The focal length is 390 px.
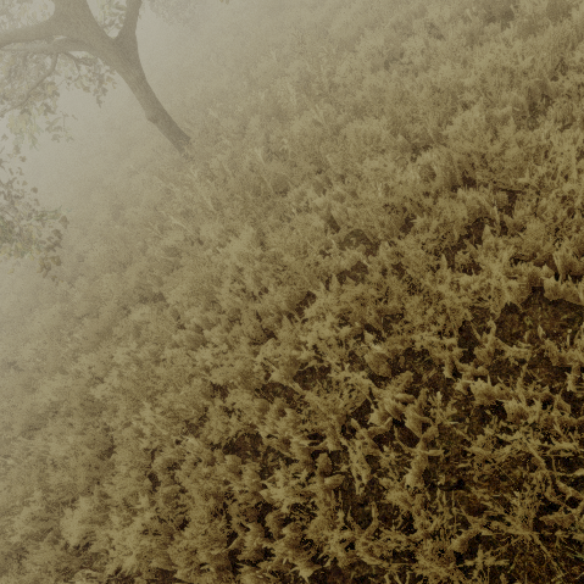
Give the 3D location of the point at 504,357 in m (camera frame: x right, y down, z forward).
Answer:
(1.88, 0.59, 3.47)

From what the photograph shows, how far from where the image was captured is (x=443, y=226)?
4.48m

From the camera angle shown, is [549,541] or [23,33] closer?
[549,541]

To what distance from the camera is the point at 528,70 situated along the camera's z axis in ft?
15.2

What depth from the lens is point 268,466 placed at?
413 cm

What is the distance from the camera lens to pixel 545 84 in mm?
4776

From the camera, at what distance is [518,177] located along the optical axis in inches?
165

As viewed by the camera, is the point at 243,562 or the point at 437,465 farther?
the point at 243,562

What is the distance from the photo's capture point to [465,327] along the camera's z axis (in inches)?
151

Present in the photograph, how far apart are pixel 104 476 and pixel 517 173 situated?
6239mm

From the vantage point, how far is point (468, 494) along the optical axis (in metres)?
3.06

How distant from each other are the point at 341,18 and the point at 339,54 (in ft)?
3.45

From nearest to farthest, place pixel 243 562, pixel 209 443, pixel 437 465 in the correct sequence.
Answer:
pixel 437 465 → pixel 243 562 → pixel 209 443

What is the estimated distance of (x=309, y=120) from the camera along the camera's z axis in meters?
6.45

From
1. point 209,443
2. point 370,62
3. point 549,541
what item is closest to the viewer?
point 549,541

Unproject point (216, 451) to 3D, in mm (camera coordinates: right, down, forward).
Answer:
(-848, 1795, 4246)

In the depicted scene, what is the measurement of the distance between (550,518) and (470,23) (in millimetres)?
6767

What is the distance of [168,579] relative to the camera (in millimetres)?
4018

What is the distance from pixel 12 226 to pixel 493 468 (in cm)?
907

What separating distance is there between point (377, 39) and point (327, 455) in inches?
258

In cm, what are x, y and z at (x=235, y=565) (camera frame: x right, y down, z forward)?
(-56, 273, 373)

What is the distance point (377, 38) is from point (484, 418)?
6.24m

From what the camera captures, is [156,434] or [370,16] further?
[370,16]
